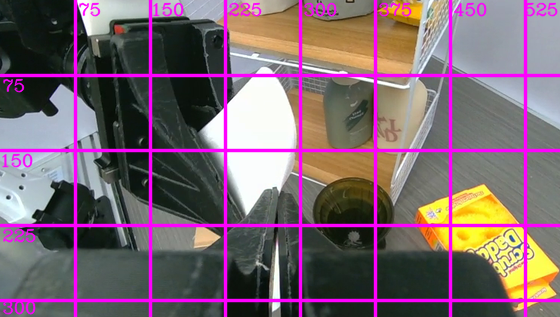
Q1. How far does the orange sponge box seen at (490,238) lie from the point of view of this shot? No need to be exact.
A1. 41 centimeters.

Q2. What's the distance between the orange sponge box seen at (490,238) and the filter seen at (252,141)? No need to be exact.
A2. 40 centimeters.

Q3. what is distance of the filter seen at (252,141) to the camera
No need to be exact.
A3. 15 centimeters.

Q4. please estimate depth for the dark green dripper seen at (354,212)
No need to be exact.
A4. 49 centimeters.

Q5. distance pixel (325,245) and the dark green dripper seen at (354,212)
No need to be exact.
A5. 42 centimeters.

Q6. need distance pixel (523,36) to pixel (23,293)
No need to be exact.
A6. 70 centimeters.

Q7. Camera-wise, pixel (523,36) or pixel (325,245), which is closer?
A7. Pixel (325,245).

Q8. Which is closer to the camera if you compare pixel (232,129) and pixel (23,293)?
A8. Pixel (23,293).

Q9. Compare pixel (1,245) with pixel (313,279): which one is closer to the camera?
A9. Pixel (313,279).

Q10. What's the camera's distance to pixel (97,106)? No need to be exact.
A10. 18 centimeters.

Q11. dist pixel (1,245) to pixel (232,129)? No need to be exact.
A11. 72 centimeters.

